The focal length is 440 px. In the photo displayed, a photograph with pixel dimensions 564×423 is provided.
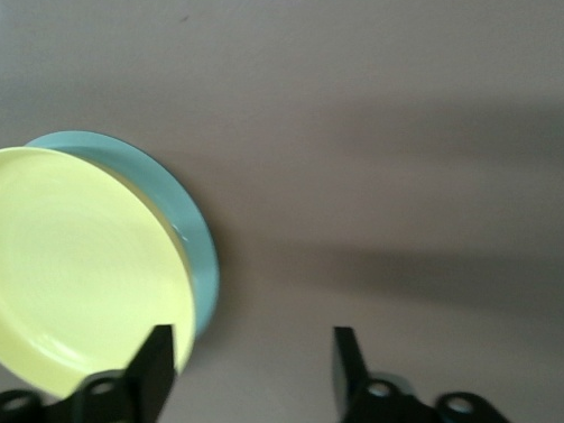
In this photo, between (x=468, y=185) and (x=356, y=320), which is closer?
(x=468, y=185)

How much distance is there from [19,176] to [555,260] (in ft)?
1.075

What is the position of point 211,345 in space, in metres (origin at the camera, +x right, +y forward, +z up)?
(-0.051, 0.319, -0.096)

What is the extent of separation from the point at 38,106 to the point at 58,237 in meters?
0.088

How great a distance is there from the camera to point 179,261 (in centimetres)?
26.0

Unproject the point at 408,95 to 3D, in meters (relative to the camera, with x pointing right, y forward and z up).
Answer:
(0.068, 0.230, 0.062)

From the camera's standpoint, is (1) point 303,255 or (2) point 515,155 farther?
(1) point 303,255

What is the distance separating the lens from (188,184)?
0.277 meters

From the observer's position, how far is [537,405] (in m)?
0.277

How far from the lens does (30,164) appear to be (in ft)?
0.883

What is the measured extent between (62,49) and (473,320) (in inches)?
11.97

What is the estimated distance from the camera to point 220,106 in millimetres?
255

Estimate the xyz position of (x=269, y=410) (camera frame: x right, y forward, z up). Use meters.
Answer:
(-0.009, 0.328, -0.147)

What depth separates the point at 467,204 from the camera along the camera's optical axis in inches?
9.57

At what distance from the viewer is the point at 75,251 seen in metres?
0.294

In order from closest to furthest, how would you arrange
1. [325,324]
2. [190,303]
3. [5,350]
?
1. [190,303]
2. [325,324]
3. [5,350]

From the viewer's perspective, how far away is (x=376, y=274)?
10.64 inches

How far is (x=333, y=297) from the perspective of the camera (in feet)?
0.928

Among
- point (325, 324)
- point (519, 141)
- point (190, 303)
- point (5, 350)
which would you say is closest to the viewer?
point (519, 141)

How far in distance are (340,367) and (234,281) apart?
169 millimetres

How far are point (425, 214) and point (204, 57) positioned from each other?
0.157 metres

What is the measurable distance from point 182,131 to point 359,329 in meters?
0.170
